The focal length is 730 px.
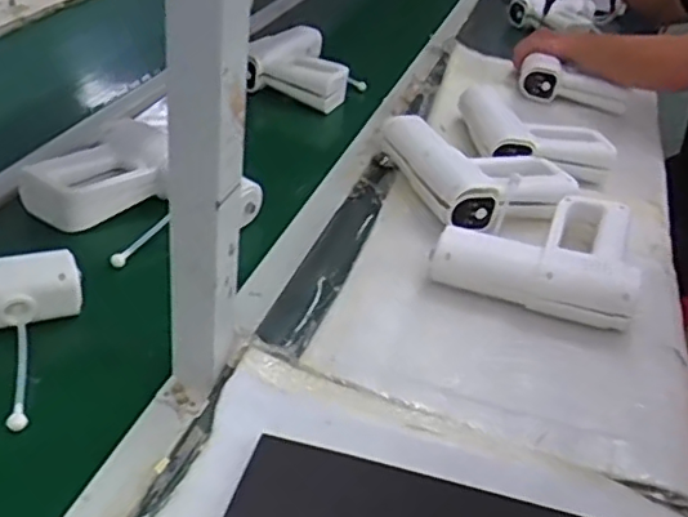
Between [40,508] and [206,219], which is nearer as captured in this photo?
[206,219]

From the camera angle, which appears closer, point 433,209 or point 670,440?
point 670,440

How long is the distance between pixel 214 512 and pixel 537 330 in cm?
36.2

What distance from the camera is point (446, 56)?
4.855ft

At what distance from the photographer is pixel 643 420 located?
647 mm

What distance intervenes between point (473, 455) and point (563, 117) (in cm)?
84.4

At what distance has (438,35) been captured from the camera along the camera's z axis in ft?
5.00

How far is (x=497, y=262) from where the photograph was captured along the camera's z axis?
29.84 inches

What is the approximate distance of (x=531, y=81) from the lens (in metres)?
1.32

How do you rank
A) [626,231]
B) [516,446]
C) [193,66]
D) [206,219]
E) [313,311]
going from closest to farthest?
[193,66] < [206,219] < [516,446] < [313,311] < [626,231]

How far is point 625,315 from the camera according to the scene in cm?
72.9

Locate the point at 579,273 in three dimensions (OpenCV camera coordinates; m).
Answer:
(0.240, 0.016, 0.748)

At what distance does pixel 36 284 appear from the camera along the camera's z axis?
0.66 m

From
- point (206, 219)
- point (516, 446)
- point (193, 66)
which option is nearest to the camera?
point (193, 66)

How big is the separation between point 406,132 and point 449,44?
24.38 inches

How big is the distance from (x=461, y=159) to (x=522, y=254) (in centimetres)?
19.9

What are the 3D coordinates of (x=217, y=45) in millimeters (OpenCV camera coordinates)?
(-78, -130, 451)

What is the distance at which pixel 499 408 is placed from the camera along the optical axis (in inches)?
25.16

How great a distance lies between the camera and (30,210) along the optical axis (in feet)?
2.69

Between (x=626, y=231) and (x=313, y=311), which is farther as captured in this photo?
(x=626, y=231)

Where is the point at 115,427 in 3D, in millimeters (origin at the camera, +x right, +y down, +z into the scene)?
(-219, 161, 690)

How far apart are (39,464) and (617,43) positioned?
104.8 centimetres

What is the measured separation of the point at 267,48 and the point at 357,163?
0.985 ft
